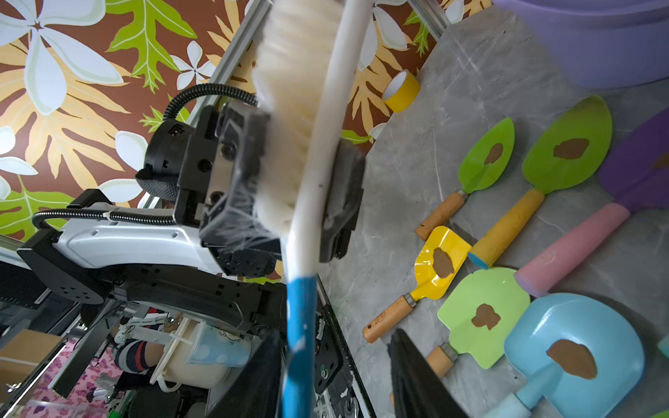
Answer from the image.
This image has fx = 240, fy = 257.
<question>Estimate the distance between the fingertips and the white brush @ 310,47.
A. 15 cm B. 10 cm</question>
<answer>B</answer>
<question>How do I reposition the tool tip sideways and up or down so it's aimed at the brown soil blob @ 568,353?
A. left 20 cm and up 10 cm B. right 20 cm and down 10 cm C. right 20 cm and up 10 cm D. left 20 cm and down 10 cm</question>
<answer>B</answer>
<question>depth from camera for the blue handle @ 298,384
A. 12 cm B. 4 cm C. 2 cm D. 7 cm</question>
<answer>D</answer>
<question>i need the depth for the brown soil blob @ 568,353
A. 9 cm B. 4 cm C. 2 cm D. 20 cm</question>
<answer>D</answer>
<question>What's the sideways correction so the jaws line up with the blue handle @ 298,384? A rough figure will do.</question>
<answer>left 1 cm</answer>
